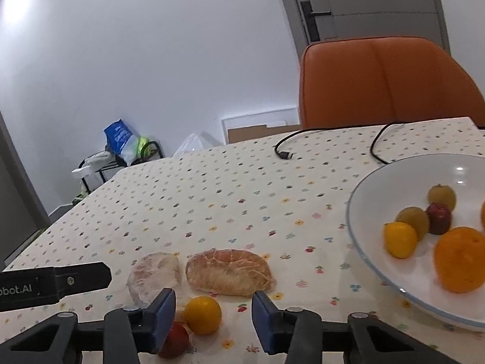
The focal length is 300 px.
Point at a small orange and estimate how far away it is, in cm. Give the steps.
Pixel: (202, 314)
Opposite edges: (181, 315), (221, 315)
Span in pixels = 221 − 181 = 40 px
Real span ≈ 2.6 cm
Depth = focal length × real span / span in pixels = 300 × 2.6 / 40 = 19.5 cm
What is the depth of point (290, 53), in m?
1.398
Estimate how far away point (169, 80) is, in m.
1.699
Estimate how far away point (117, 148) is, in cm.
182.8
